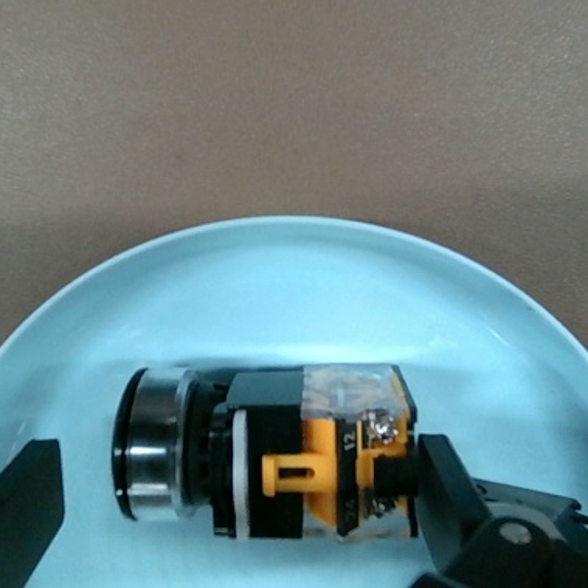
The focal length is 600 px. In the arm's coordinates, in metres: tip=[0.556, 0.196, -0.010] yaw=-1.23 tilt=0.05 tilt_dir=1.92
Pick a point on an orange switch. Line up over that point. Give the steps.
Orange switch: at (292, 467)
Spot straight below the gripper: (243, 449)
Error right in the image: about 0.015 m
Error up in the image: about 0.013 m (measured in the arm's xy plane; from this camera angle, the point appears below the landing spot)
Image right, in the arm's axes = (cos(yaw), sin(yaw)) = (cos(-1.23), sin(-1.23)) = (0.334, -0.942)
Image up, in the arm's axes = (-sin(yaw), cos(yaw)) = (0.942, 0.334)
Move = error right * image right + error up * image up = 0.015 * (0.334, -0.942) + 0.013 * (0.942, 0.334) = (0.017, -0.010) m
Target = tip + move = (0.556, 0.196) + (0.017, -0.010) = (0.573, 0.186) m
Distance to move = sqrt(0.017^2 + (-0.010)^2) = 0.01972 m
Lined up before moving (within 0.02 m)? 0.01972 < 0.02, so yes
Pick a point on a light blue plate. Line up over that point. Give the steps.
Light blue plate: at (292, 286)
Spot straight below the gripper: (243, 449)
Error right in the image: about 0.014 m
Error up in the image: about 0.047 m
Image right, in the arm's axes = (cos(yaw), sin(yaw)) = (cos(-1.23), sin(-1.23)) = (0.334, -0.942)
Image up, in the arm's axes = (-sin(yaw), cos(yaw)) = (0.942, 0.334)
Move = error right * image right + error up * image up = 0.014 * (0.334, -0.942) + 0.047 * (0.942, 0.334) = (0.049, 0.003) m
Target = tip + move = (0.556, 0.196) + (0.049, 0.003) = (0.605, 0.199) m
Distance to move = sqrt(0.049^2 + 0.003^2) = 0.049 m
Lined up before moving (within 0.02 m)? 0.049 >= 0.02, so no
